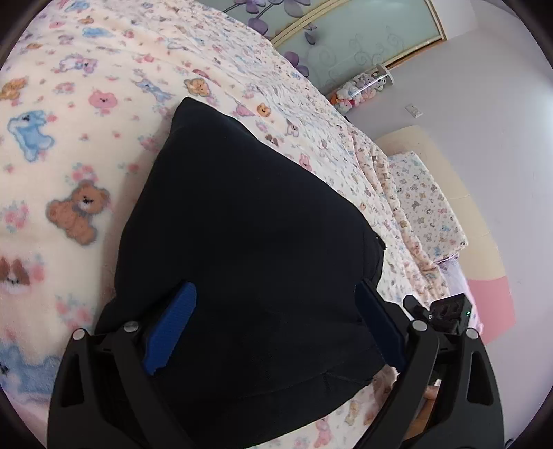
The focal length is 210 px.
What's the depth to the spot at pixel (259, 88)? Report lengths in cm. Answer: 33.7
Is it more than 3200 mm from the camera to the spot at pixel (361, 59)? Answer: no
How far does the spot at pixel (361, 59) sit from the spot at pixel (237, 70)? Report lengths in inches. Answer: 76.3
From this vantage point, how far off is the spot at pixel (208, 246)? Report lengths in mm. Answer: 114
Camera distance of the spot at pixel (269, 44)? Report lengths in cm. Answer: 71.6
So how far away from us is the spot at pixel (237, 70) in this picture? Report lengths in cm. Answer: 35.0
